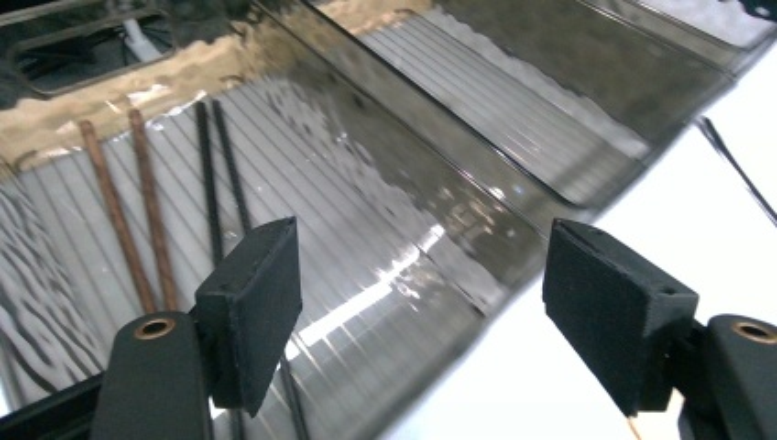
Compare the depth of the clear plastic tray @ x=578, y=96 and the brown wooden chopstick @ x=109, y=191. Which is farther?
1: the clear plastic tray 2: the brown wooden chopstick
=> 1: the clear plastic tray
